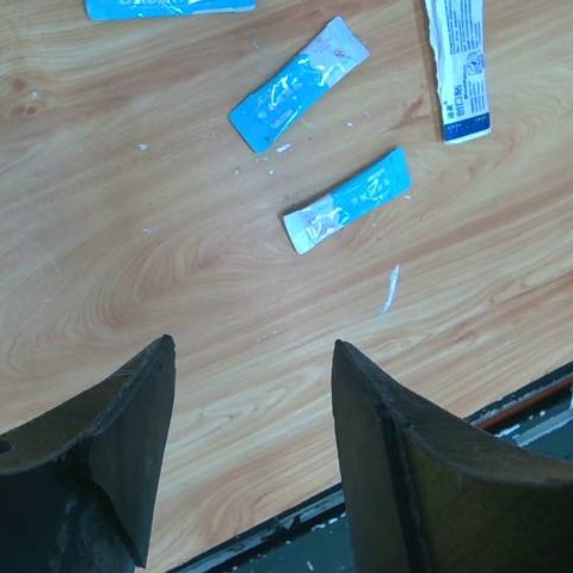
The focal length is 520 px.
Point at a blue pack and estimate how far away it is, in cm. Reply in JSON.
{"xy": [333, 54], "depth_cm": 25.2}
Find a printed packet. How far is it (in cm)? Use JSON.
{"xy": [469, 82], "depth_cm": 27.4}
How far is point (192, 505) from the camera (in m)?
0.309
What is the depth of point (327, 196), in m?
0.273
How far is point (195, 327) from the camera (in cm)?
27.8
